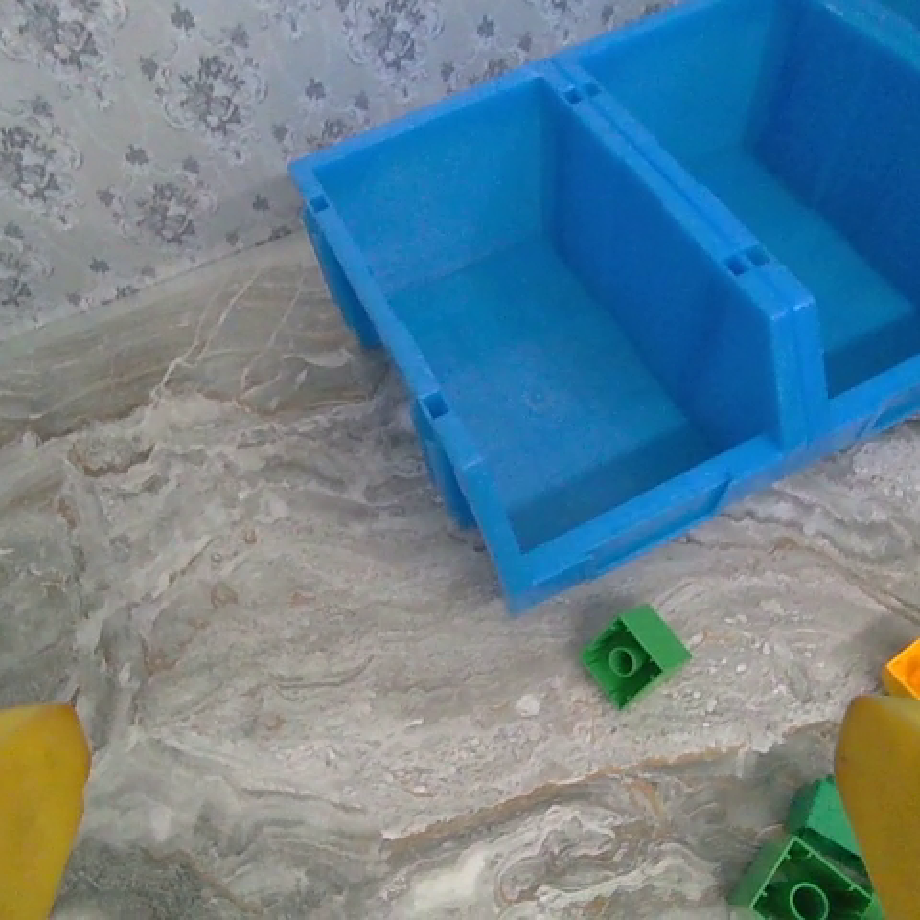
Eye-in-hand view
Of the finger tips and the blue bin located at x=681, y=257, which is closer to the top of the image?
the blue bin located at x=681, y=257

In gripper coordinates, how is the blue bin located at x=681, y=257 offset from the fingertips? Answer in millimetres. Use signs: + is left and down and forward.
[-104, -7, +284]

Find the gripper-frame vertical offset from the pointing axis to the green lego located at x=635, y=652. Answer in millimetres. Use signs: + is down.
+148

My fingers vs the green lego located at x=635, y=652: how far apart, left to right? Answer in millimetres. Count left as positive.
-80

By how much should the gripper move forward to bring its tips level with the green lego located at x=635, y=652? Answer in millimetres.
195

